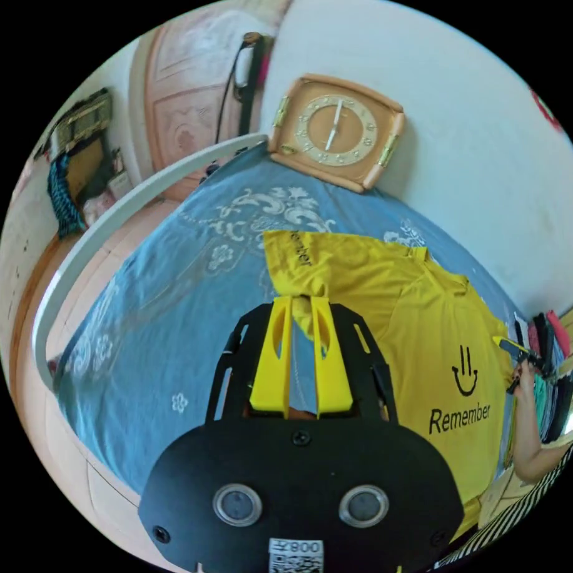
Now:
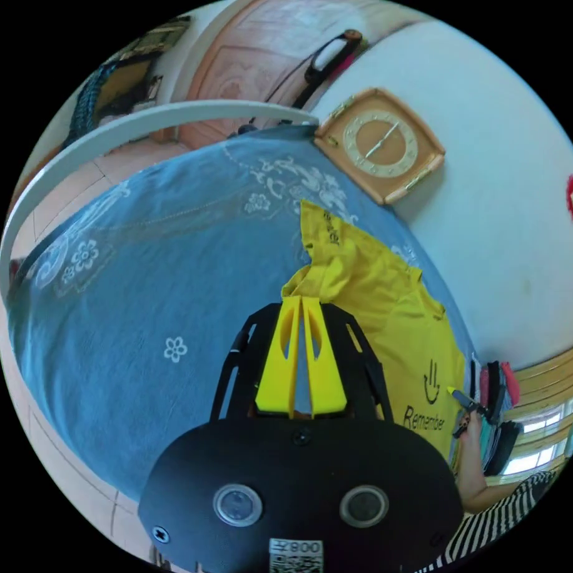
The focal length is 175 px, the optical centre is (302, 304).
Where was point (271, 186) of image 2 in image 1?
[231, 231]
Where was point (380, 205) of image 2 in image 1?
[361, 193]
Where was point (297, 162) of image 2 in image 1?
[256, 191]
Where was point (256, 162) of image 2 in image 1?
[214, 212]
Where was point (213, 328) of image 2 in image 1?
[203, 384]
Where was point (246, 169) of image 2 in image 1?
[205, 225]
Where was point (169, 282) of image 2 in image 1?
[165, 355]
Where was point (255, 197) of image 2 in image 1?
[217, 250]
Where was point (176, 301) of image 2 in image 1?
[173, 369]
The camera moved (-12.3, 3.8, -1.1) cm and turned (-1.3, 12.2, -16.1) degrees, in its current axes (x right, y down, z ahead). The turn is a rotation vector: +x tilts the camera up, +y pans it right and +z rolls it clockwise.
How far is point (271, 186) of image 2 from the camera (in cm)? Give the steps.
Same point in image 1: (231, 231)
Lens distortion: too large to triangulate
Depth by eye ≈ 36.7 cm
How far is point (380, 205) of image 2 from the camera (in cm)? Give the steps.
Same point in image 1: (361, 193)
Lens distortion: too large to triangulate
Depth by eye ≈ 64.4 cm
